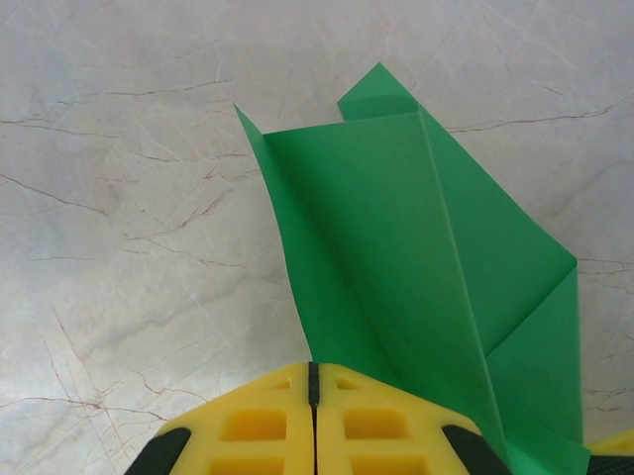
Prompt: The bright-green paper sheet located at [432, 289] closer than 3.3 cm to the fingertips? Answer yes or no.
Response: no

